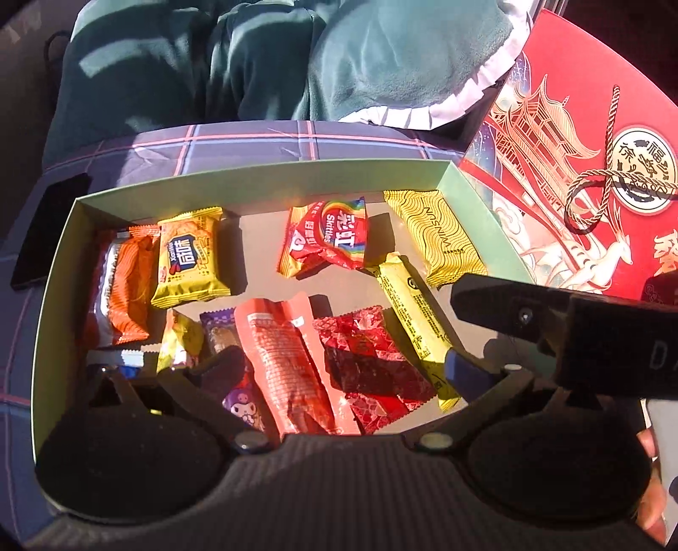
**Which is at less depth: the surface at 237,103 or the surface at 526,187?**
The surface at 526,187

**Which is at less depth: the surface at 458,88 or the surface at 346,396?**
The surface at 346,396

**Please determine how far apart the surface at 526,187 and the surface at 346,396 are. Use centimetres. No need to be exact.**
Around 26 centimetres

